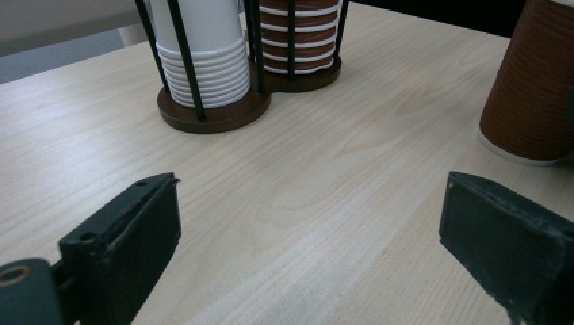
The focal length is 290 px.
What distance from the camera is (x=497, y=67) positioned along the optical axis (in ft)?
1.12

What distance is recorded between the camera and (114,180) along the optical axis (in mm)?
212

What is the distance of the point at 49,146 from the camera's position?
24.0 centimetres

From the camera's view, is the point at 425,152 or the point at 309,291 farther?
the point at 425,152

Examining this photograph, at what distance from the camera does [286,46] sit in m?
0.28

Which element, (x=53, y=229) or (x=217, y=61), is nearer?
(x=53, y=229)

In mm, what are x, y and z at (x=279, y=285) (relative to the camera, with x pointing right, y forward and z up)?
(-4, 157, -65)

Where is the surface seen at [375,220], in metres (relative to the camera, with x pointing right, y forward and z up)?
(0.056, 0.187, -0.036)

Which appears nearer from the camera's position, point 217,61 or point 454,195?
point 454,195

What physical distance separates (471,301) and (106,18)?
1.67 m

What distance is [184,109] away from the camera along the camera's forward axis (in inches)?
10.19

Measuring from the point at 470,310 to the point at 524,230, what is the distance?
108 millimetres

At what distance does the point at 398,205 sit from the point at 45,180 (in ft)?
0.82

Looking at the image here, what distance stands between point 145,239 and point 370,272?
0.420 ft

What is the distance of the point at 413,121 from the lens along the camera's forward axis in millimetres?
264

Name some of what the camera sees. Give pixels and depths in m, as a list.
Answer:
- brown cup (531, 87): 0.191 m

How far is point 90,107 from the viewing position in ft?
0.93

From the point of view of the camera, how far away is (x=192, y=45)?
221 millimetres
